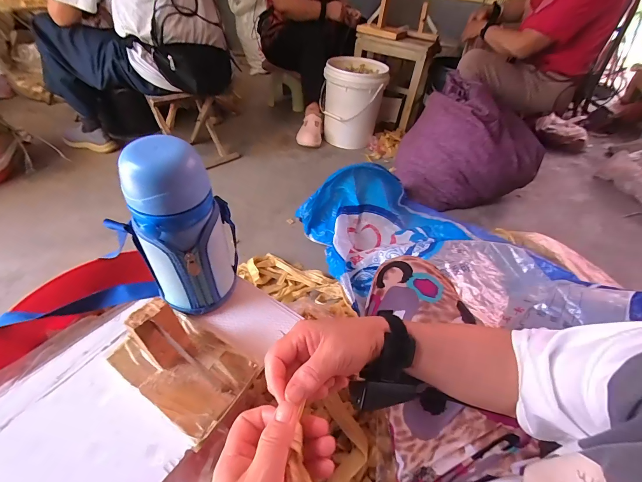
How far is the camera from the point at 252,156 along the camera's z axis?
1.391m

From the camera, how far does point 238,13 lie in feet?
7.036

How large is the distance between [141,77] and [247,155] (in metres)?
0.481

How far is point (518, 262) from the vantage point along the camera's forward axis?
77.3 cm

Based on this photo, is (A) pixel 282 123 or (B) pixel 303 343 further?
(A) pixel 282 123

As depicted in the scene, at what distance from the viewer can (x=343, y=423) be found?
48.4 cm

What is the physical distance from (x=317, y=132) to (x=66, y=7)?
96.0 cm

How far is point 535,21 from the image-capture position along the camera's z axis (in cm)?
119.6

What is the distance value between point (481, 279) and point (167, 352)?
68.3 cm

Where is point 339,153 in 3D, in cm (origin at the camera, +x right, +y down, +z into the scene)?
(9.3, -43.1, 150.7)

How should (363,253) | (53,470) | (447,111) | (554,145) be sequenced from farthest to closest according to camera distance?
(554,145) > (447,111) > (363,253) > (53,470)

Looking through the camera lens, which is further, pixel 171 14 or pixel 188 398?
pixel 171 14

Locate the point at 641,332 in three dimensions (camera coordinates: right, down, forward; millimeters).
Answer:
(258, 74, 248)

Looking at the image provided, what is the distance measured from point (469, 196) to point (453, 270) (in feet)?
1.950

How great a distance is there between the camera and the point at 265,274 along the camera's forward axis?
2.934 ft

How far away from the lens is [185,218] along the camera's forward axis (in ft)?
1.023

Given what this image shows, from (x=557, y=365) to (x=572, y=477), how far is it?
0.091 metres

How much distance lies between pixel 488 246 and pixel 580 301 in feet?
0.803

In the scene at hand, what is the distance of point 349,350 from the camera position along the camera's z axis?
0.280m

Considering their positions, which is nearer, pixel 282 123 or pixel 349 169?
pixel 349 169

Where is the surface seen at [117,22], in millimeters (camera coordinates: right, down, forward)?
(-642, -690, 969)

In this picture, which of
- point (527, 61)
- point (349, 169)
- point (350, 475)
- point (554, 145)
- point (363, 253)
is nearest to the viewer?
point (350, 475)

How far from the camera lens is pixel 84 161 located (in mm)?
1273
